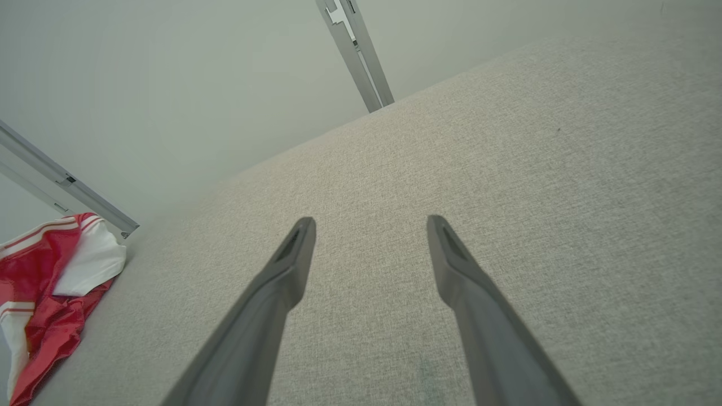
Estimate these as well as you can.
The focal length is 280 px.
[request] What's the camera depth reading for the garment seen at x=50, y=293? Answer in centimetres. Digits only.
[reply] 36.8
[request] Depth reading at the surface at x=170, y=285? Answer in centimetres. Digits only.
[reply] 33.9
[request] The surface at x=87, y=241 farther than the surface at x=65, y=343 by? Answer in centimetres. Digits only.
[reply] 7.8
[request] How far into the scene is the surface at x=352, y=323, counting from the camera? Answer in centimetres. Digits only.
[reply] 20.1
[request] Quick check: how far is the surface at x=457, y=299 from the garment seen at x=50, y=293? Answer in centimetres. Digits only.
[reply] 55.6
